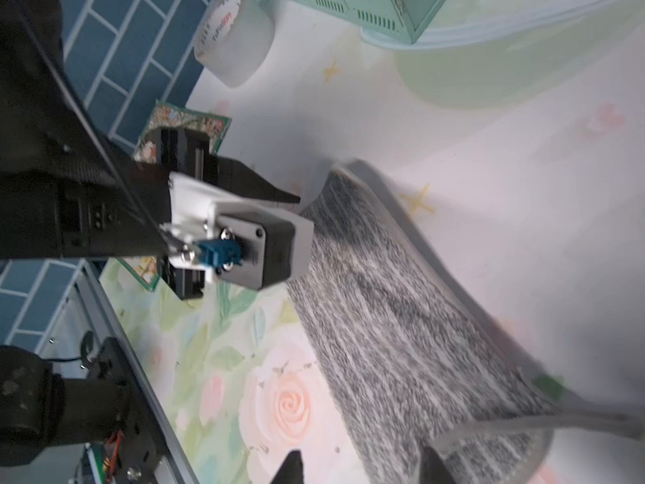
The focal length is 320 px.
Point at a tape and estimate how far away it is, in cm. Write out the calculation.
Pixel: (232, 33)
Opposite edges: (205, 68), (262, 6)
Span in pixels = sqrt((262 - 205)^2 + (68 - 6)^2) = 84 px
True span ≈ 9.6 cm
Distance from the camera = focal length * true span / span in pixels = 320 * 9.6 / 84 = 36.6 cm
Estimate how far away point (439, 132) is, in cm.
24.0
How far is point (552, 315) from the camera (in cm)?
17.4
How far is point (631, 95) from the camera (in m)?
0.180
